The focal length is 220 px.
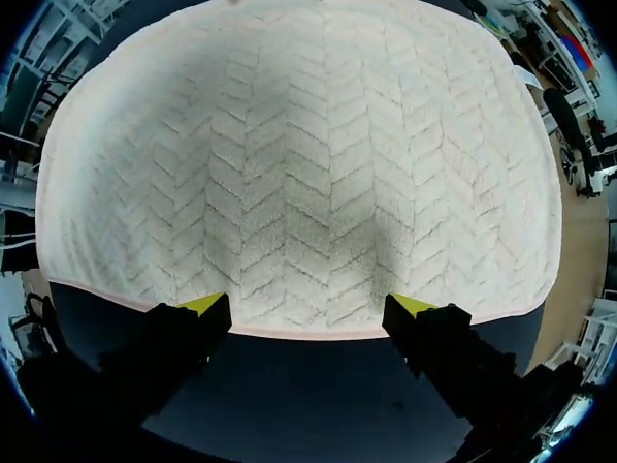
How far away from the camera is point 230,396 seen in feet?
0.410

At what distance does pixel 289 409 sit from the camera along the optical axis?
0.403 feet

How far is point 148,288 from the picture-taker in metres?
0.126

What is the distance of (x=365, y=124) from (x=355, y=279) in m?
0.095

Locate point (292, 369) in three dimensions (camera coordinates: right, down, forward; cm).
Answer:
(-1.1, 9.2, 12.4)

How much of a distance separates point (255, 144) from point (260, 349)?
5.16 inches

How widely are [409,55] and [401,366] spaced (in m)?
0.237

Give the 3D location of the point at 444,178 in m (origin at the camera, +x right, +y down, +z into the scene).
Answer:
(0.088, -0.034, 0.118)

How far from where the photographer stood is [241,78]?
126mm

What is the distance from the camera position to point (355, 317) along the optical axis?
12.0cm

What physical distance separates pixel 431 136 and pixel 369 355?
149 millimetres

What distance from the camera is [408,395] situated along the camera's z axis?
11.9cm

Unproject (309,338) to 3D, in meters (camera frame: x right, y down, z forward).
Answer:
(0.000, 0.065, 0.121)

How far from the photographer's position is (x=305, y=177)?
0.402 feet

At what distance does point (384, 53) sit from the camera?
0.392 feet

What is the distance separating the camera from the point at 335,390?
0.122 m

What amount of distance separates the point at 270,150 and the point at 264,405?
0.182 metres

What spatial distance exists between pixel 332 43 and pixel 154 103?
160mm
